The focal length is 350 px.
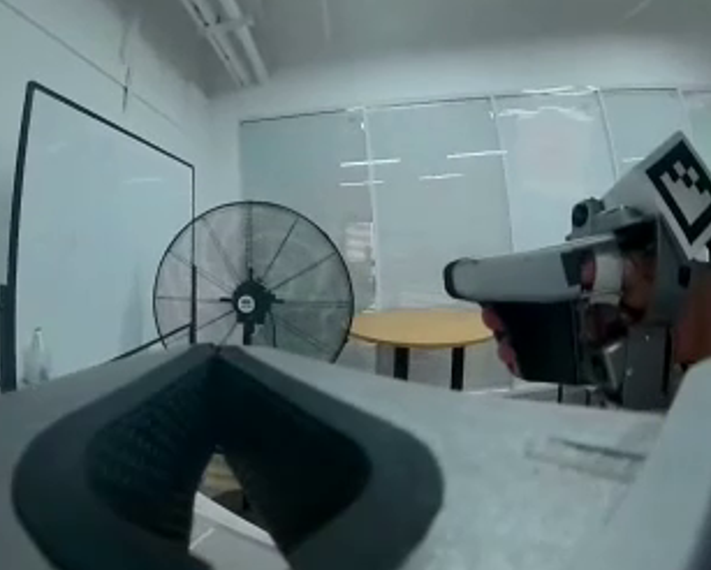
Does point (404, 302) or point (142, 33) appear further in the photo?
point (404, 302)

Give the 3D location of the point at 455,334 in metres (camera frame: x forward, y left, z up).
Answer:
(2.024, -0.524, -0.267)

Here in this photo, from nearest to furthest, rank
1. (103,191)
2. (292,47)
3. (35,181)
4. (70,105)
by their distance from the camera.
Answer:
(35,181)
(70,105)
(103,191)
(292,47)

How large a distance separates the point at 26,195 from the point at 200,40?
2606 millimetres

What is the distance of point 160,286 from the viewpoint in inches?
44.63

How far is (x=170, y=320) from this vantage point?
1174 millimetres

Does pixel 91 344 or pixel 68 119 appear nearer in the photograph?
pixel 68 119

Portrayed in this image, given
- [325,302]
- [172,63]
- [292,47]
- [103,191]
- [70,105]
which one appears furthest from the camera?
[292,47]

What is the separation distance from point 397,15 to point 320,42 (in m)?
0.716

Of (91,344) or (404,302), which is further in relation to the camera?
(404,302)

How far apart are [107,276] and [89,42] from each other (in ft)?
3.784

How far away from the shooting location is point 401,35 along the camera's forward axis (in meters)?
2.572

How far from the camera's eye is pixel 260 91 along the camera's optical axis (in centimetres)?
258.6

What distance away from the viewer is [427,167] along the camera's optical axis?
107.35 inches

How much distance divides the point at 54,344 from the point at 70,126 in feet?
2.192

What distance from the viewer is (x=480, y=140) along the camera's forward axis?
271.8cm

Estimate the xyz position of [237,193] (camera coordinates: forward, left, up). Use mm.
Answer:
(2676, 928, 721)

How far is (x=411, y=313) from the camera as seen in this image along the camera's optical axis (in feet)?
8.649

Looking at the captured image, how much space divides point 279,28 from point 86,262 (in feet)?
8.946

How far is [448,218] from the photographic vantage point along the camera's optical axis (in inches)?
109.29

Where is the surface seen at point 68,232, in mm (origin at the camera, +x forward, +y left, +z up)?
(780, 810, 103)

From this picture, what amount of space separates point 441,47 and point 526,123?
921 mm

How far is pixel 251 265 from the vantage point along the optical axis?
133.6cm
